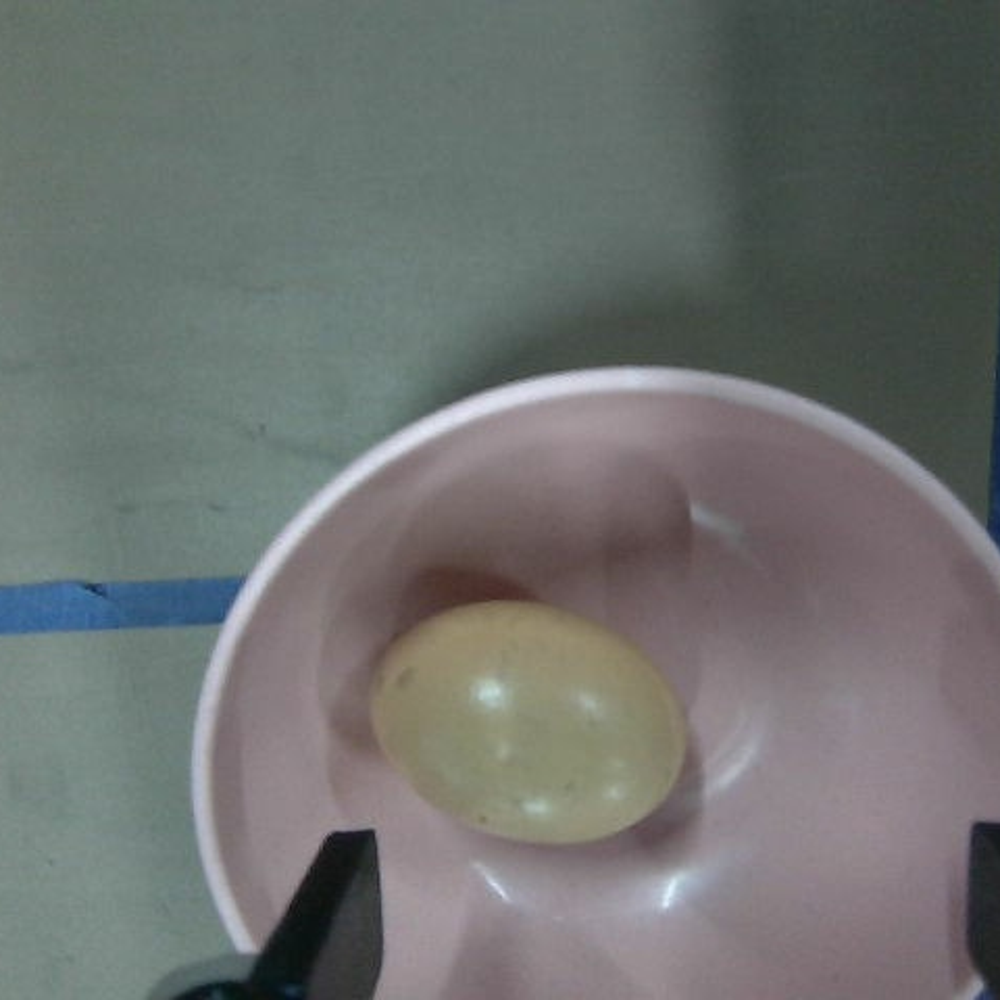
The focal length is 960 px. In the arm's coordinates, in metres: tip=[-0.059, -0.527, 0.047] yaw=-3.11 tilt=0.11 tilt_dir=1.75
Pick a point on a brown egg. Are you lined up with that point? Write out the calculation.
Brown egg: pixel (523, 717)
Where the gripper would land: (657, 801)
Offset right in the picture: about -0.023 m
Offset up in the picture: about 0.017 m
Picture right, in the arm's axes = (cos(yaw), sin(yaw)) = (cos(-3.11), sin(-3.11)) = (-1.000, -0.032)
Picture up, in the arm's axes = (-sin(yaw), cos(yaw)) = (0.032, -1.000)
Move = offset right * picture right + offset up * picture up = -0.023 * (-1.000, -0.032) + 0.017 * (0.032, -1.000) = (0.024, -0.016) m
New position = tip + move = (-0.059, -0.527) + (0.024, -0.016) = (-0.035, -0.543) m
Distance to move = sqrt(0.024^2 + (-0.016)^2) = 0.029 m
Lined up (within 0.02 m)? 0.029 >= 0.02, so no
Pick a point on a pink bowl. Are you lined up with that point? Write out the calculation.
Pink bowl: pixel (838, 623)
Where the gripper would land: (657, 801)
Offset right in the picture: about 0.036 m
Offset up in the picture: about 0.028 m
Picture right, in the arm's axes = (cos(yaw), sin(yaw)) = (cos(-3.11), sin(-3.11)) = (-1.000, -0.032)
Picture up, in the arm's axes = (-sin(yaw), cos(yaw)) = (0.032, -1.000)
Move = offset right * picture right + offset up * picture up = 0.036 * (-1.000, -0.032) + 0.028 * (0.032, -1.000) = (-0.035, -0.029) m
New position = tip + move = (-0.059, -0.527) + (-0.035, -0.029) = (-0.094, -0.556) m
Distance to move = sqrt((-0.035)^2 + (-0.029)^2) = 0.045 m
Lined up (within 0.02 m)? 0.045 >= 0.02, so no
